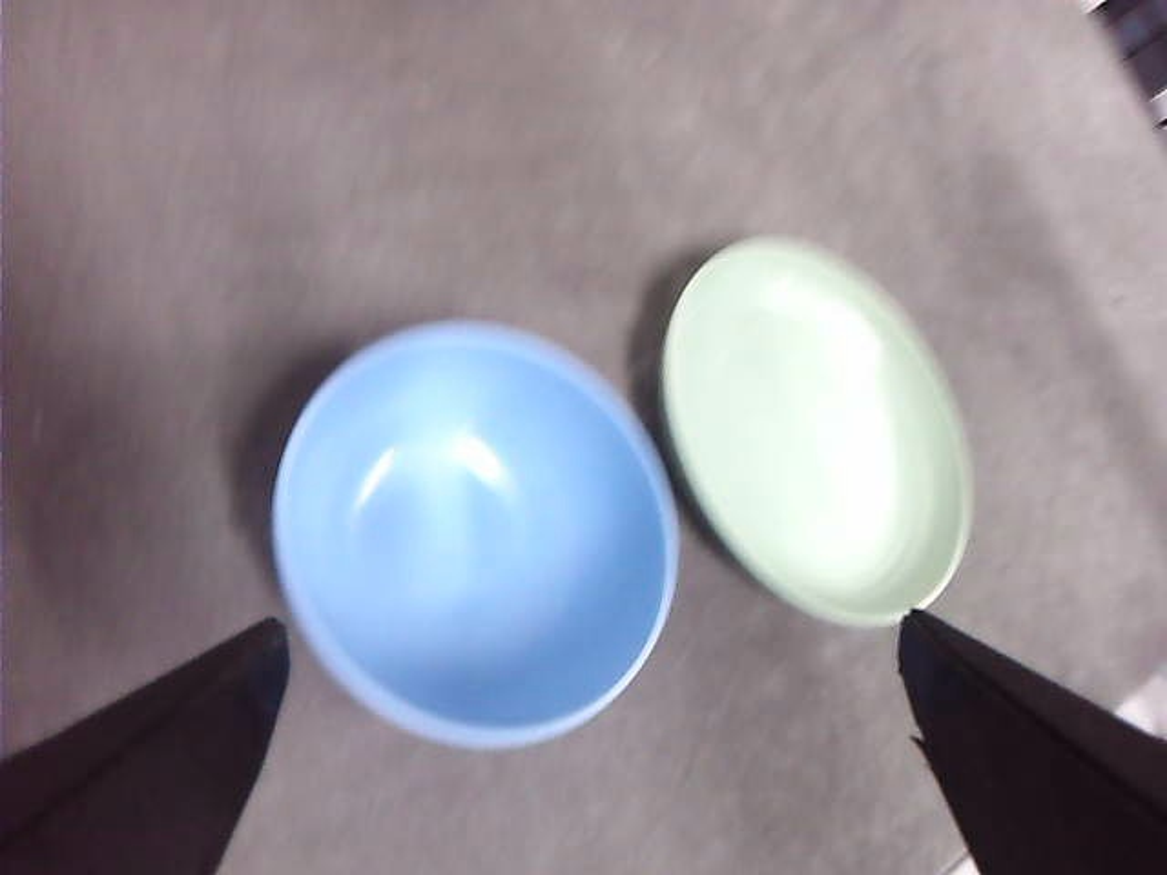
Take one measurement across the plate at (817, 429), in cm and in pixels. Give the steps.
Physical span ≈ 19.5 cm
Edge pixels: (704, 265), (929, 602)
Apparent span = √((929 - 704)² + (602 - 265)²) = 405 px
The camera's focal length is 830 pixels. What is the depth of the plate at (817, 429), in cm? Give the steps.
Depth = focal length × physical span / apparent span = 830 × 19.5 / 405 = 40.0 cm
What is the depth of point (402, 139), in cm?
36.2
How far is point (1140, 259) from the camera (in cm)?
72.9
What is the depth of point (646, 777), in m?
0.324
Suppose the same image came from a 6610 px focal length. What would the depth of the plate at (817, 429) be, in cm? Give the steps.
Depth = focal length × physical span / apparent span = 6610 × 19.5 / 405 = 318.3 cm
